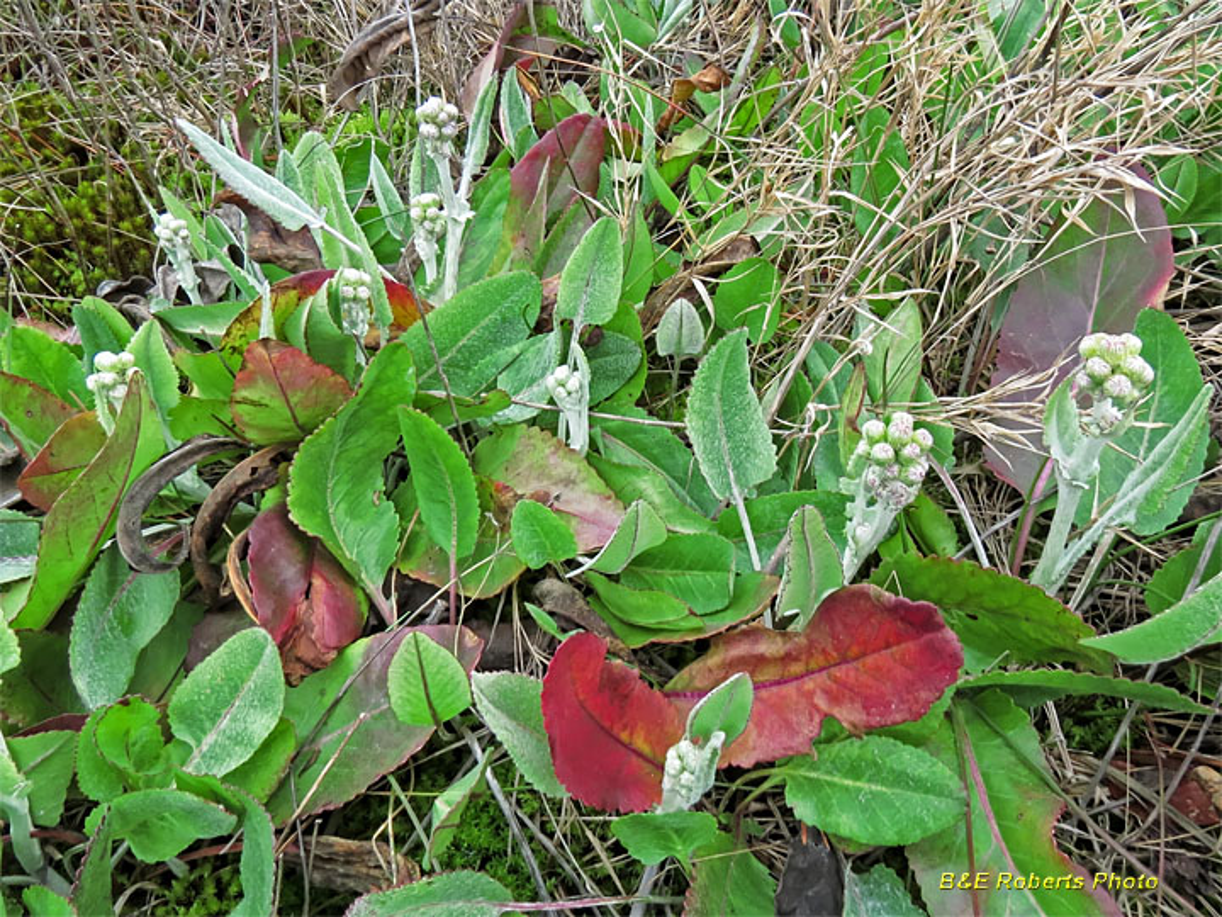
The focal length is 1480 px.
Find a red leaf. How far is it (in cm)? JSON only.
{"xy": [1080, 303], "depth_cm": 36.5}
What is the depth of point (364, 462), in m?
0.333
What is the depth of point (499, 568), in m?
0.328
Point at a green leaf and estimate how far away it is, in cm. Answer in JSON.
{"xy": [355, 472], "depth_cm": 33.1}
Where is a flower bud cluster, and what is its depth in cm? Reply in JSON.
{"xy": [1112, 381], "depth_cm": 27.7}
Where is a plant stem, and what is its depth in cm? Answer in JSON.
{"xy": [1058, 534], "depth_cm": 31.4}
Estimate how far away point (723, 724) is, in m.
0.288
